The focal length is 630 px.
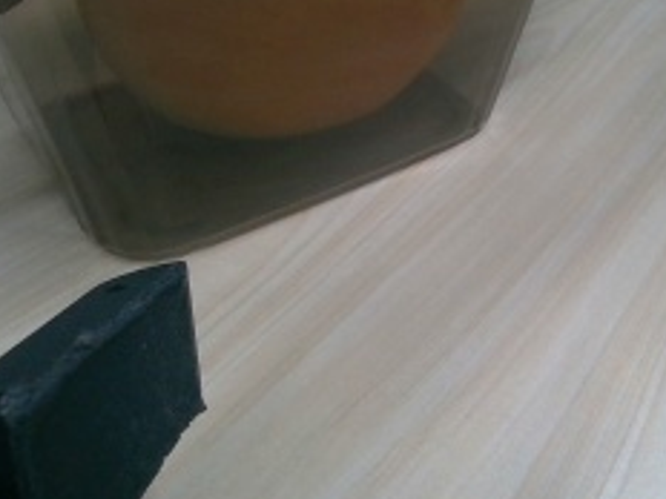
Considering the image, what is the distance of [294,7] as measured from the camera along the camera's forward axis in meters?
0.194

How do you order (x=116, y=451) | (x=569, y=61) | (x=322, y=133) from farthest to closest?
(x=569, y=61), (x=322, y=133), (x=116, y=451)

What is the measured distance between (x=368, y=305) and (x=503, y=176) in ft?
0.334

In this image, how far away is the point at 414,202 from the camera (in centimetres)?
27.3

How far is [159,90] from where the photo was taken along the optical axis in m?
0.194

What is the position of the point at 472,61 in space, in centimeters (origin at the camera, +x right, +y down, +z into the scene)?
(6.0, -8.1, 26.1)

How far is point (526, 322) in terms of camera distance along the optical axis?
0.229m

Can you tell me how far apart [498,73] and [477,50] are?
25 mm

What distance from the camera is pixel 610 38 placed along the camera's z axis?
15.25 inches

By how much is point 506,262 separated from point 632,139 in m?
0.126

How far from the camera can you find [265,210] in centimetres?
25.5

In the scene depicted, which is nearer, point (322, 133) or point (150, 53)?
point (150, 53)

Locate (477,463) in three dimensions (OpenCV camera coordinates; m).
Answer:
(0.046, 0.067, 0.192)

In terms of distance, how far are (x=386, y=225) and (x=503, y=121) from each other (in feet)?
0.338

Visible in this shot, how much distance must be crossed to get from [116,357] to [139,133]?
0.139 m

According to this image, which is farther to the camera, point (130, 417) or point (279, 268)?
point (279, 268)

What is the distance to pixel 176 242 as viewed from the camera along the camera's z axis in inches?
9.59

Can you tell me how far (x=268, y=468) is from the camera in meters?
0.191

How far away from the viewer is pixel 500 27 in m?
0.254

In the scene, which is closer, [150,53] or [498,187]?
[150,53]

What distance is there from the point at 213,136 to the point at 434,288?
97mm

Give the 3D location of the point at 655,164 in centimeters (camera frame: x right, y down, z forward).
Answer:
(16.5, -4.4, 29.8)

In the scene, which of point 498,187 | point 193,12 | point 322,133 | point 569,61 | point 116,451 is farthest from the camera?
point 569,61
